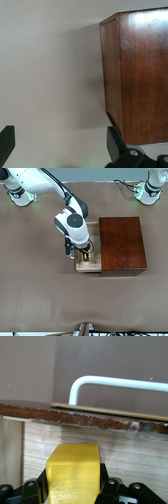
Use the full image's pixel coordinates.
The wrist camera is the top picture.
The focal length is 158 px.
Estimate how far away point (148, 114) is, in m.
0.397
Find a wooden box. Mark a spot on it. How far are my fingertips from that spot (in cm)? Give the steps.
Where the fingertips would meet: pixel (60, 134), depth ~ 16.4 cm
Wooden box: pixel (154, 74), depth ~ 37.6 cm
Forward = object depth - fingertip depth = 37.6 - 16.4 = 21.2 cm
Right of the fingertips ~ 21.3 cm
Down from the fingertips ~ -6.5 cm
Distance = sqrt(forward**2 + right**2 + down**2) = sqrt(21.2**2 + 21.3**2 + (-6.5)**2) = 30.7 cm
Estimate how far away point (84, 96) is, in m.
0.612
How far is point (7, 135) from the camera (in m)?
0.133
